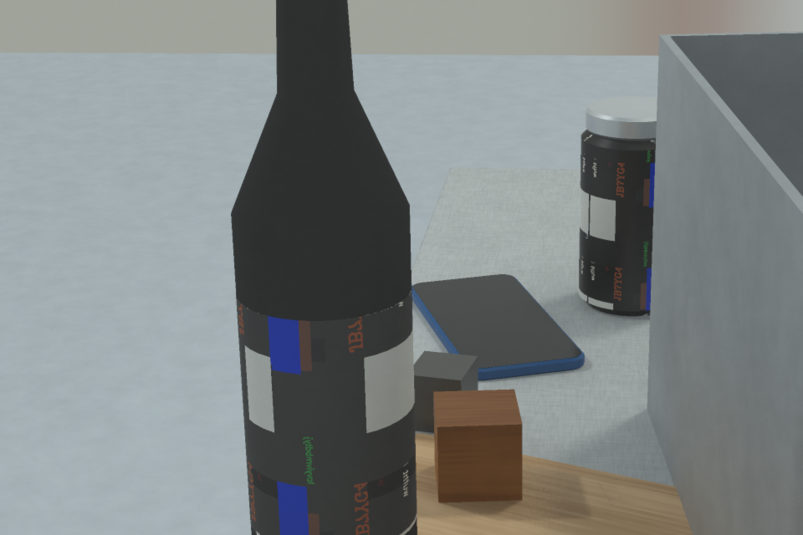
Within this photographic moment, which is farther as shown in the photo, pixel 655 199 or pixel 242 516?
pixel 242 516

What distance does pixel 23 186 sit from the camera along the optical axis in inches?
155.54

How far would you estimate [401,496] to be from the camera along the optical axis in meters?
0.679

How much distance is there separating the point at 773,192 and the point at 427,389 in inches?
13.16

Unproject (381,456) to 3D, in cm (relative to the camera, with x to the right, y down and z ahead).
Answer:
(-0.8, 8.1, 66.4)

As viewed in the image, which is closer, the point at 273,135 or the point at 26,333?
the point at 273,135

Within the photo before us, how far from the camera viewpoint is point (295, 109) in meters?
0.627

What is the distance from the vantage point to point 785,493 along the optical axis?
567 millimetres

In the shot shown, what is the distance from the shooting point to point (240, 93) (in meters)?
4.873

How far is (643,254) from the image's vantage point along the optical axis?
40.08 inches

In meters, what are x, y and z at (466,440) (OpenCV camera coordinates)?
(0.033, 0.088, 0.786)

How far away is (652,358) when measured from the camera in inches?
34.58

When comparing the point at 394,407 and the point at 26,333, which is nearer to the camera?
the point at 394,407

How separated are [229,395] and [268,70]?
2.622 metres

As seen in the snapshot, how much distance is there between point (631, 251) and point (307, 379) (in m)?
0.424

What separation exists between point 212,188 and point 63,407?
1.302 m

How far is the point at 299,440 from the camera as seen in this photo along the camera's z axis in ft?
2.147
